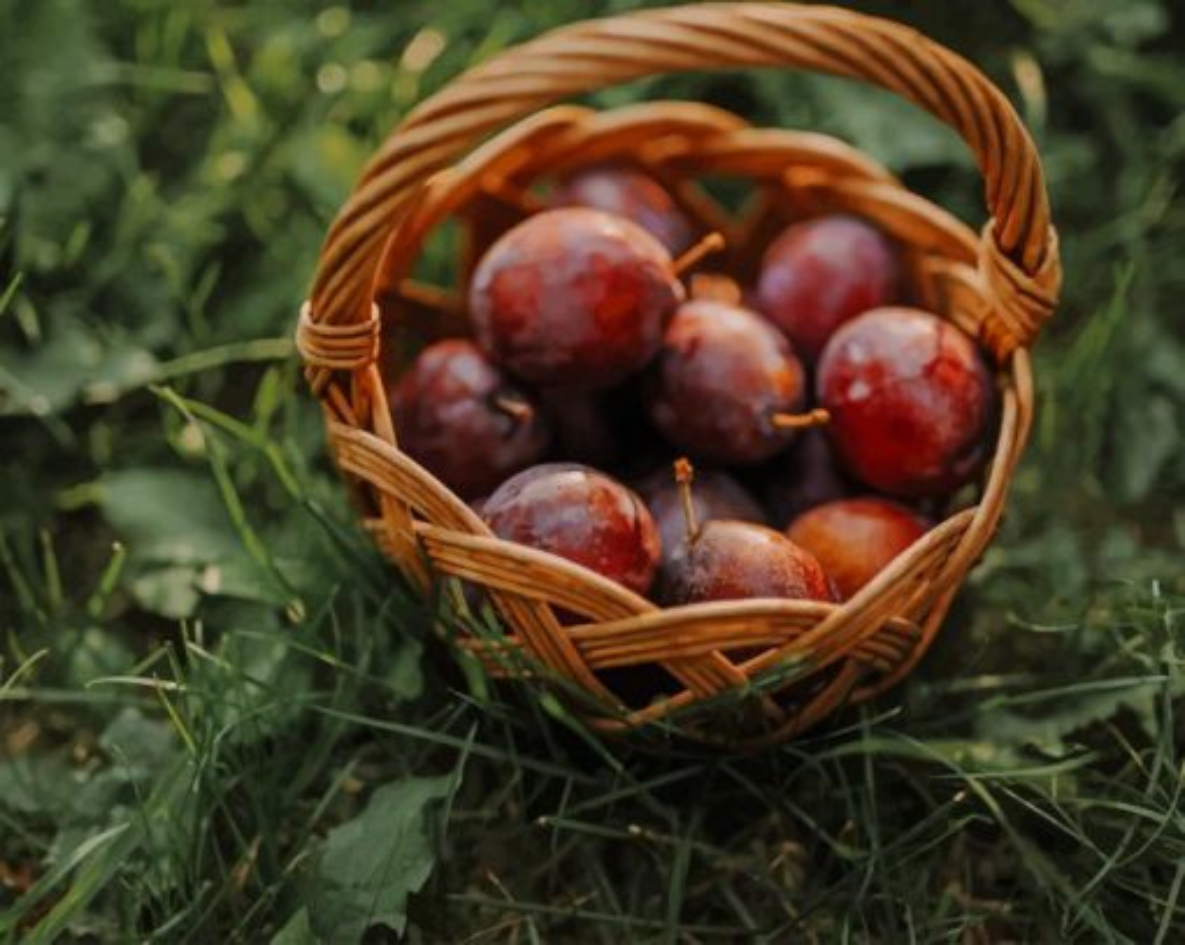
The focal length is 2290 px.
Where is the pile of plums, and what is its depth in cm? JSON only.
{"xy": [695, 400], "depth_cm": 55.6}
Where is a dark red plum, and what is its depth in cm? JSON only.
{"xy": [572, 298], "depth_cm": 54.5}
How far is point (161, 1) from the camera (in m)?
0.710
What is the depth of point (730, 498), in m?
0.558
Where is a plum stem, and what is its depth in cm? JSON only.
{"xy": [686, 498], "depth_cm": 52.1}
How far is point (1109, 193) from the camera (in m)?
0.717
